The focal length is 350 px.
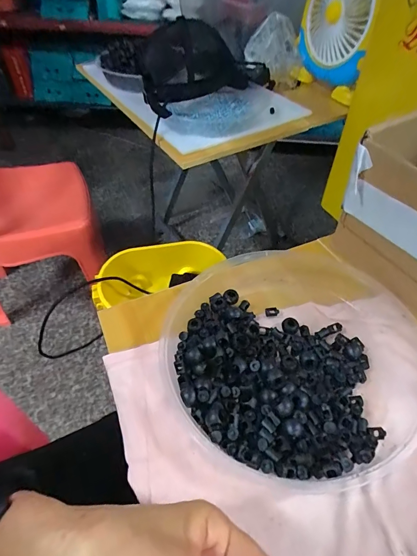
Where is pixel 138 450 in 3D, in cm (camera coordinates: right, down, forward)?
(-5.8, 14.3, 28.8)

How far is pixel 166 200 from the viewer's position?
127.5cm

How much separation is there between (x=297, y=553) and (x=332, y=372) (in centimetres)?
14.1

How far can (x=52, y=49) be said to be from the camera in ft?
4.273

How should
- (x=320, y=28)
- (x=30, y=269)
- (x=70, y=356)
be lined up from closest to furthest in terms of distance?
(x=320, y=28) < (x=70, y=356) < (x=30, y=269)

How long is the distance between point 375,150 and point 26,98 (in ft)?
5.847

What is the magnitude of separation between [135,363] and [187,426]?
79 millimetres

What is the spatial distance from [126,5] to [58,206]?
0.995m

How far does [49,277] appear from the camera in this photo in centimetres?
110.4

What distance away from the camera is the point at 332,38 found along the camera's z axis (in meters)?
0.761

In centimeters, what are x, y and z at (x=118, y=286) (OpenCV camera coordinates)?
(-16.1, 1.4, 62.4)

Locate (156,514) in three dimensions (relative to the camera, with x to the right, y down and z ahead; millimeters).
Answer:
(-29, 130, 192)

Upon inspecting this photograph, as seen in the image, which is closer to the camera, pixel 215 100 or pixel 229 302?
pixel 229 302

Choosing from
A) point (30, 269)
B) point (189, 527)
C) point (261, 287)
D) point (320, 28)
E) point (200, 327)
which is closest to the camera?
point (189, 527)

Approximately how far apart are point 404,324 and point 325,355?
97 millimetres

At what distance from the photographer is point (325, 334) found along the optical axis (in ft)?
1.166

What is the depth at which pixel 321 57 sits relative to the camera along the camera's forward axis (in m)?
0.798

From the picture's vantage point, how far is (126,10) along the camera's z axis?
1.377 m

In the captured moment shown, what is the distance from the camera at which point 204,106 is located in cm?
71.6

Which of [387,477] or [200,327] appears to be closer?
[387,477]

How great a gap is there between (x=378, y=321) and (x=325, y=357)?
0.083 metres

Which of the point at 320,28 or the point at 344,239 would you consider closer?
the point at 344,239

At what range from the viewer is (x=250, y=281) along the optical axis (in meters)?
0.409
